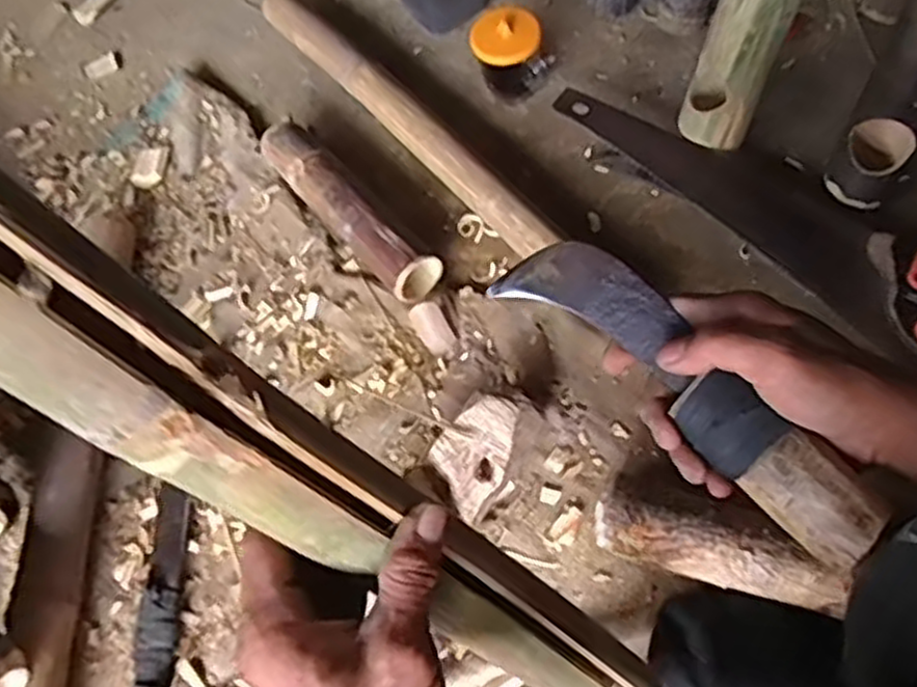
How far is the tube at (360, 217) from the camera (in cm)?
86.3
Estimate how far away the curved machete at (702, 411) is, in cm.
42.9
